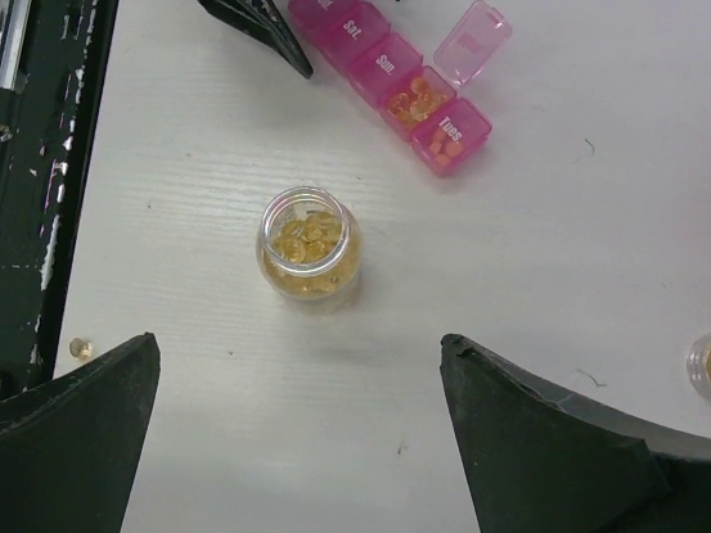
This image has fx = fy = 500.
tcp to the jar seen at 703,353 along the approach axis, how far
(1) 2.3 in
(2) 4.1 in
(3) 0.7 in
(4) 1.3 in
1
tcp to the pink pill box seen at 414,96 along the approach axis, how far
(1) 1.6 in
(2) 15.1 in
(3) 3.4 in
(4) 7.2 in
4
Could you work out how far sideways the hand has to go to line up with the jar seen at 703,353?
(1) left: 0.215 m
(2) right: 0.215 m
2
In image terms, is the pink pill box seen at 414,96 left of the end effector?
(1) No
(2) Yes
1
